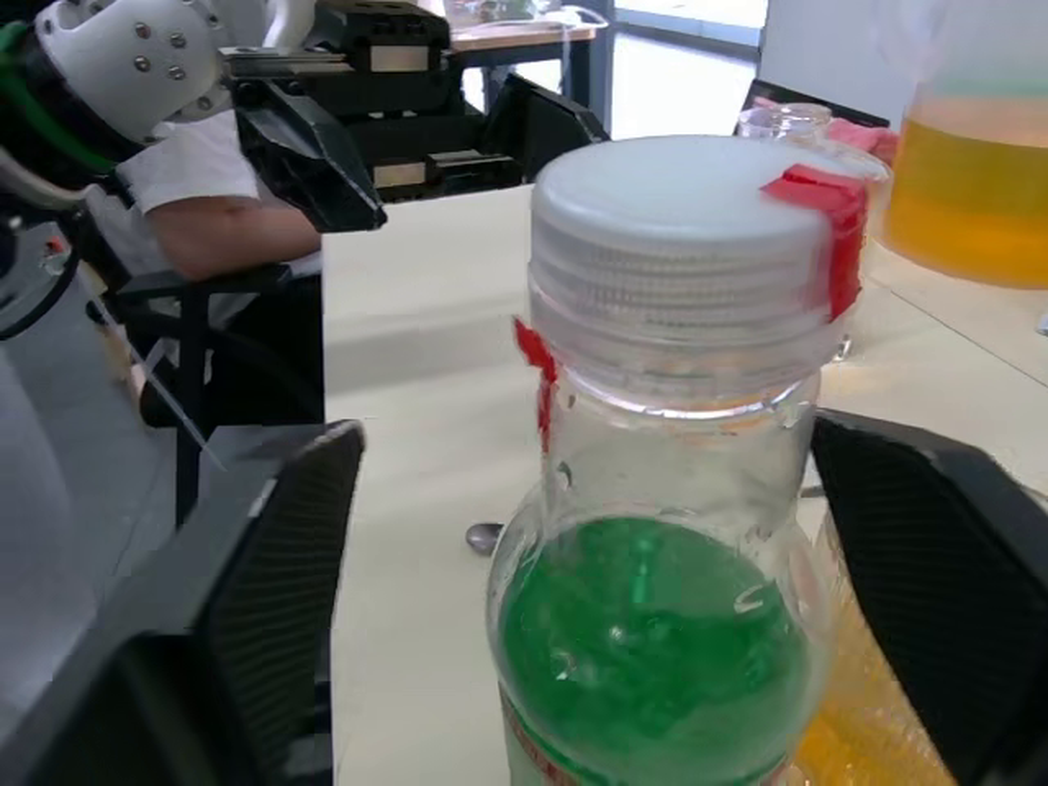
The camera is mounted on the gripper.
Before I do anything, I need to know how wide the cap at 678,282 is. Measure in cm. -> ~3.1 cm
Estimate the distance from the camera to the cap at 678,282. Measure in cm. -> ~6.2 cm
